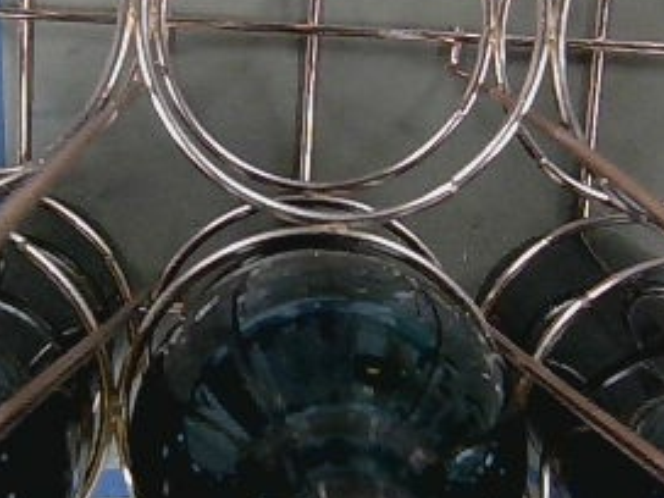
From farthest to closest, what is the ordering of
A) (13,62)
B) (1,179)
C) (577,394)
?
(13,62) → (1,179) → (577,394)

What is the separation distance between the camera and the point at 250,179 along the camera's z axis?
35.0 cm

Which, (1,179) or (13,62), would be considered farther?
(13,62)

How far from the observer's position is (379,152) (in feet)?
1.15

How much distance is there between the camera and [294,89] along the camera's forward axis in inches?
13.65

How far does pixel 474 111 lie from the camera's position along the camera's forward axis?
1.145ft

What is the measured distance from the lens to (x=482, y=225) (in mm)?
356

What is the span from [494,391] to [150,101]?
171mm

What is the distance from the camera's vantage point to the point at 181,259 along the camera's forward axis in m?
0.35

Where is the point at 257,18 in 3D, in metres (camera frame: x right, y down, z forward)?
(-0.023, -0.070, 0.342)

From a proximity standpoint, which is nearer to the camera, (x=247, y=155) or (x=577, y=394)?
(x=577, y=394)

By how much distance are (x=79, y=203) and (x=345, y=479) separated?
197 millimetres

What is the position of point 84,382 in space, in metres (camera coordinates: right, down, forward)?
(-0.052, 0.028, 0.237)

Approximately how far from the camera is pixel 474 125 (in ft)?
1.15

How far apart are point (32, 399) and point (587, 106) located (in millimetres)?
212

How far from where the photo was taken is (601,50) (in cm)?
34.9

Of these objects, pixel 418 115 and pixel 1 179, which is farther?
pixel 418 115

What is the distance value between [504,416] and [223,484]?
0.183ft

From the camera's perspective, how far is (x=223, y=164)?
1.137 ft

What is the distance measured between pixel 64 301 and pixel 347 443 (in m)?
0.09

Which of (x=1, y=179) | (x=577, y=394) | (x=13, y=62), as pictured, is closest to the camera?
(x=577, y=394)

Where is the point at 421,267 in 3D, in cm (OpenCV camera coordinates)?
(1.9, 0.4, 24.8)

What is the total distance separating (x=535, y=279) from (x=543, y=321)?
35 mm
